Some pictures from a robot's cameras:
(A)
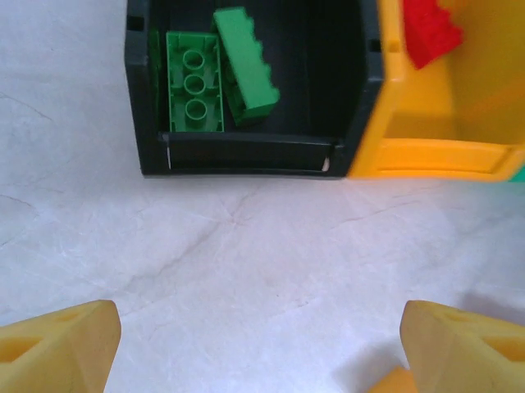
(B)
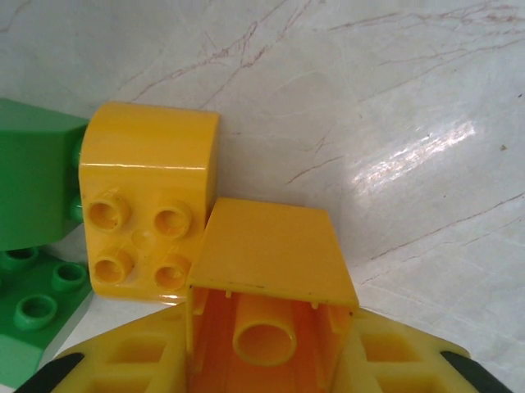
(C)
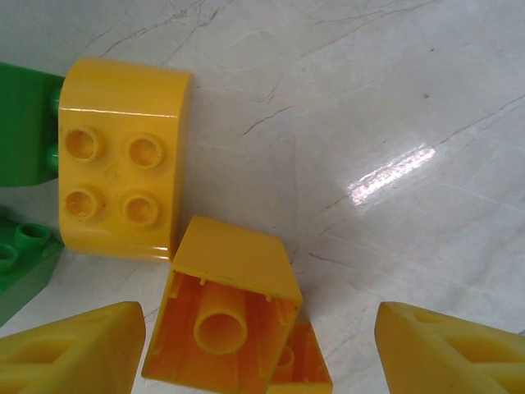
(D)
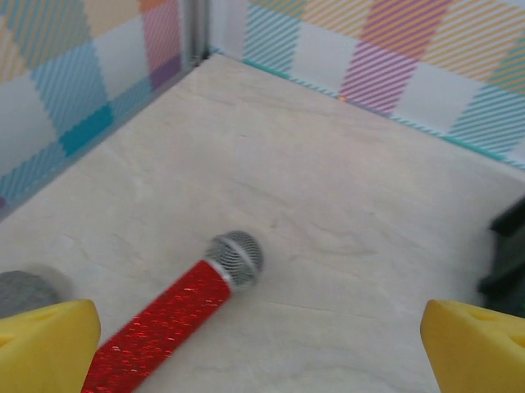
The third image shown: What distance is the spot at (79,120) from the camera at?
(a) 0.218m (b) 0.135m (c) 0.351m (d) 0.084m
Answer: (d) 0.084m
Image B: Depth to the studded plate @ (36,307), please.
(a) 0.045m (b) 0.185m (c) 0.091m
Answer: (c) 0.091m
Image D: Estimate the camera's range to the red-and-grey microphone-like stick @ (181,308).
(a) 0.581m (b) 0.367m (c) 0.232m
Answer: (c) 0.232m
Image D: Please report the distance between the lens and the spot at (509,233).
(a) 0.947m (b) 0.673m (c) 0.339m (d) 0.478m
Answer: (c) 0.339m
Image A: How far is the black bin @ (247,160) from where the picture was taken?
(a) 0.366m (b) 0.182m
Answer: (b) 0.182m
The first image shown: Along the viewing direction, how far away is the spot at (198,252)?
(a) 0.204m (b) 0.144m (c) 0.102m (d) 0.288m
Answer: (a) 0.204m
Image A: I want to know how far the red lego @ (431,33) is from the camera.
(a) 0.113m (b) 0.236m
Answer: (b) 0.236m
